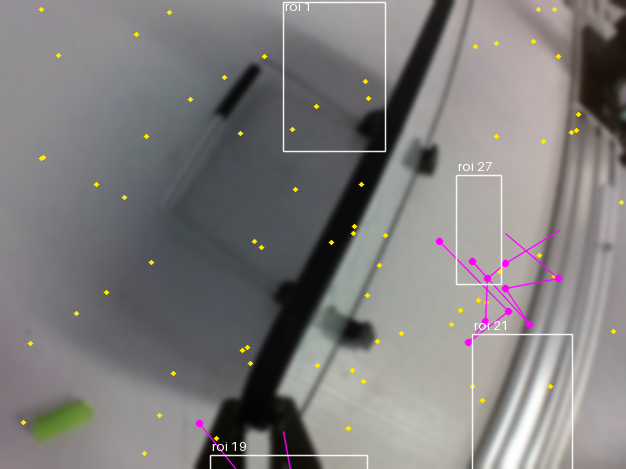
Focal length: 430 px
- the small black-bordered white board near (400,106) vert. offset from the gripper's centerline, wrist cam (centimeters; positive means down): -6.4
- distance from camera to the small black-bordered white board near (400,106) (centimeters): 9.5
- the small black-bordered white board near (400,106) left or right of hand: right
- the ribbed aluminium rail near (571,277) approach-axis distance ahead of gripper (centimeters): 21.1
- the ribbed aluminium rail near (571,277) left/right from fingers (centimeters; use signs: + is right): 30.0
